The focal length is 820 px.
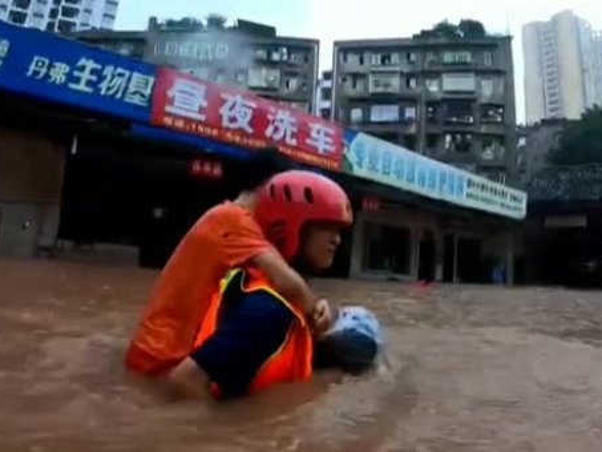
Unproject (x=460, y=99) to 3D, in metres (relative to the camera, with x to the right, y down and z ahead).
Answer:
(9.16, -7.29, 47.57)

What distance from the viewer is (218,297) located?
7.53ft

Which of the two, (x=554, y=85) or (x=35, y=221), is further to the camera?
(x=554, y=85)

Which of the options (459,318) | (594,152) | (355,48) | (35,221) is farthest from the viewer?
(355,48)

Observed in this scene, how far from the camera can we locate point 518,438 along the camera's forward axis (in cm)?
225

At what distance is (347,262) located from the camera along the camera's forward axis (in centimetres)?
1942

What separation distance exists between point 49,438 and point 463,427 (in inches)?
45.0

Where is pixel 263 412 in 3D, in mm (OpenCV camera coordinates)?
(-100, 503, 2217)

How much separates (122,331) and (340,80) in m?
47.1

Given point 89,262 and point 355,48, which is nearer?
point 89,262

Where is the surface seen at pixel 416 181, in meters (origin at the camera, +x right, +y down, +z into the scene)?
(2.52, -0.97, 18.02)

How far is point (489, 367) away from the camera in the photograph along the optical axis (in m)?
3.78

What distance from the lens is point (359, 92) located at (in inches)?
1957

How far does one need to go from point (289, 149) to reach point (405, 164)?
3.87 meters

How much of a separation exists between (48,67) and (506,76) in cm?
4023

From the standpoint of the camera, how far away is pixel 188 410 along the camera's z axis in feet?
7.18

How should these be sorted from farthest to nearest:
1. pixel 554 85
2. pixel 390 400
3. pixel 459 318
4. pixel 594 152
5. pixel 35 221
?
pixel 554 85 → pixel 594 152 → pixel 35 221 → pixel 459 318 → pixel 390 400

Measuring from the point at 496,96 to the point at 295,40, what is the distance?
13110 mm

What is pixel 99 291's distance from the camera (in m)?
7.23

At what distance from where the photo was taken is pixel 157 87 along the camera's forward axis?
1254 cm

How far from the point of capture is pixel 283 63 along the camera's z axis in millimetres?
51582

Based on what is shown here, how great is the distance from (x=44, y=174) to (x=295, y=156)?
4.40 m

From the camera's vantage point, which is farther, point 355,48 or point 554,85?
point 554,85
